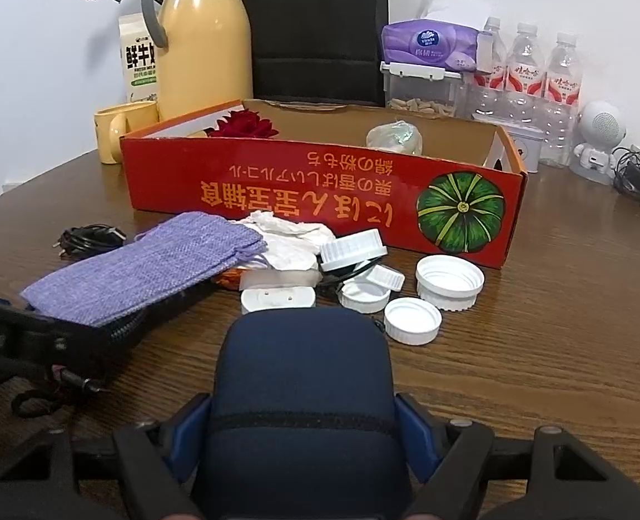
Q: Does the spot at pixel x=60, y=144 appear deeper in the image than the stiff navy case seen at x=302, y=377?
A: yes
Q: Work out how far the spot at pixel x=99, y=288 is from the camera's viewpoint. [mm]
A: 200 mm
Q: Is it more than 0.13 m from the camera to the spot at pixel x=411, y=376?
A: yes
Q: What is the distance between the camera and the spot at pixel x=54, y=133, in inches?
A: 37.1 in
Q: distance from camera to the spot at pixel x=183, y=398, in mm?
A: 171 mm
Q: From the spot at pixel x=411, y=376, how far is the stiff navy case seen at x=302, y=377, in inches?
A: 3.1 in
